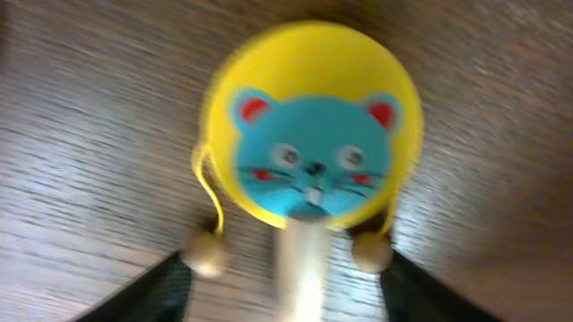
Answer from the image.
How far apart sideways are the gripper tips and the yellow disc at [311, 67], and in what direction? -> 0.6 centimeters to the right
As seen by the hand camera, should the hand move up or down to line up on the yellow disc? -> up
